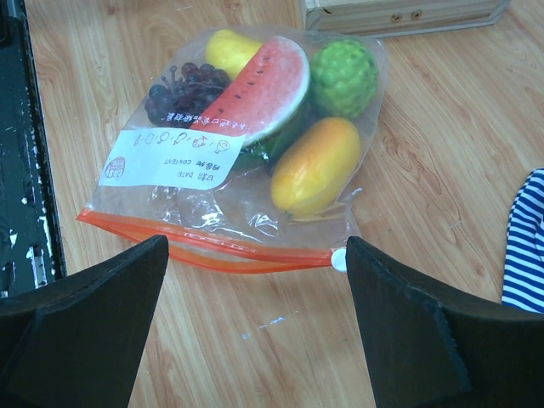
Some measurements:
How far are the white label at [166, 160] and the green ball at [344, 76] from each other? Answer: 178 millimeters.
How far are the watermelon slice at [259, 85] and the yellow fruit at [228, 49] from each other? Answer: 83 millimeters.
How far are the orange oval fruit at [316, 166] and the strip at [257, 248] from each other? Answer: 99 millimeters.
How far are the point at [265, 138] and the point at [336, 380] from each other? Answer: 211 millimeters.
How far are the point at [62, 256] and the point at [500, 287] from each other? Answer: 424 millimeters.
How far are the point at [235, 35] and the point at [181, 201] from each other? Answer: 217 millimeters.
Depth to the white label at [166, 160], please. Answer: 257 millimeters.
